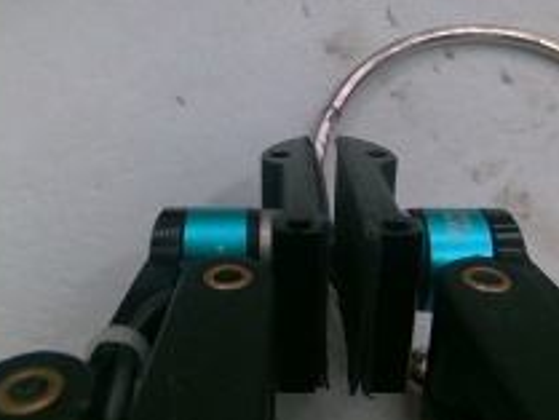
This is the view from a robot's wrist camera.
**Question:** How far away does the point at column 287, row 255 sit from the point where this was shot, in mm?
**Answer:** Maybe 81 millimeters.

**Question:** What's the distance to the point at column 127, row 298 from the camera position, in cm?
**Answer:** Roughly 7.9 centimeters.

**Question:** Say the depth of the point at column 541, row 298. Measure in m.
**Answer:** Around 0.071 meters.

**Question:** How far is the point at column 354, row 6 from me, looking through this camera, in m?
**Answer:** About 0.140 meters.

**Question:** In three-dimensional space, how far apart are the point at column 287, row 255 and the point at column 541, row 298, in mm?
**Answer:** Roughly 32 millimeters.

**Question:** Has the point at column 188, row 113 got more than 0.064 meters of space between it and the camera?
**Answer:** Yes.

